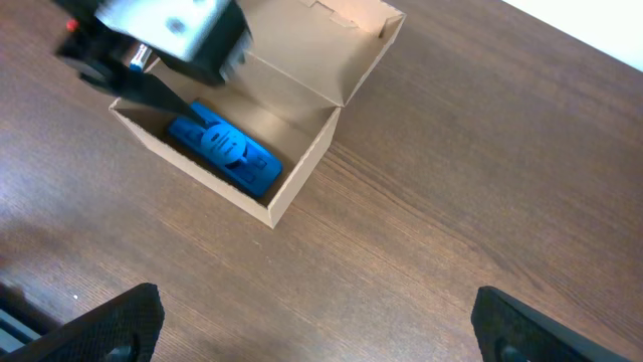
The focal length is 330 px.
Q1. Given point [581, 151] and point [327, 316], return the one closer to the camera. Use a full sentence.
A1. In this photo, of point [581, 151] and point [327, 316], the one closer to the camera is point [327, 316].

